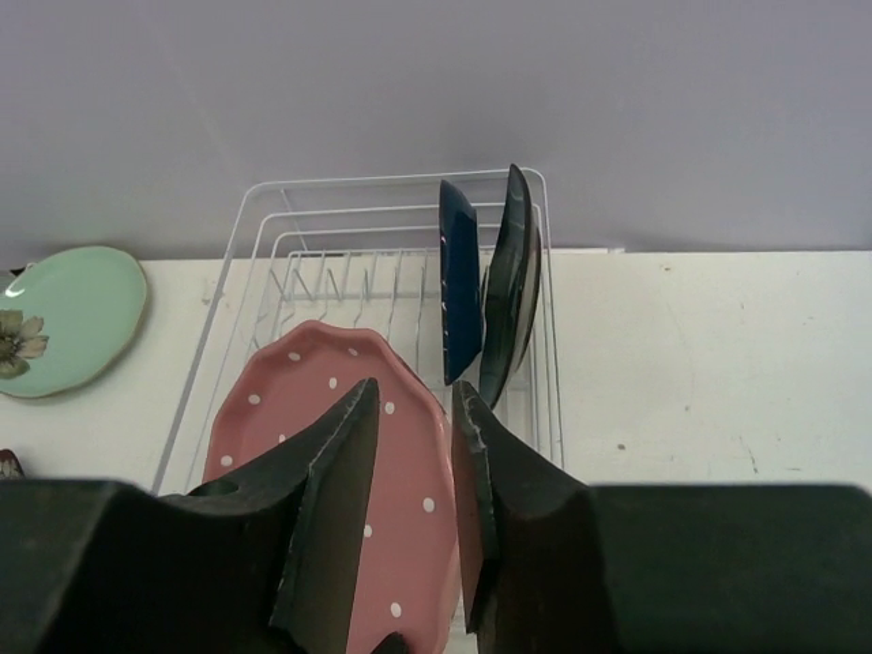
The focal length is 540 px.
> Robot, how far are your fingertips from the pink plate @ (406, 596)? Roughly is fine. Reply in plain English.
The Euclidean distance from the gripper fingertips to the pink plate @ (406, 596) is 0.14 m.
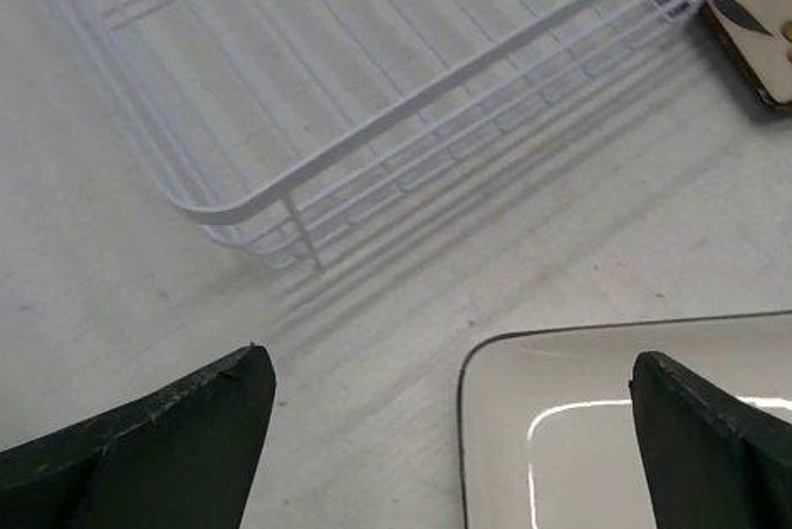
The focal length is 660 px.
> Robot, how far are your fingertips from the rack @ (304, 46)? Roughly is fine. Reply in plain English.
The Euclidean distance from the gripper fingertips to the rack @ (304, 46) is 0.28 m.
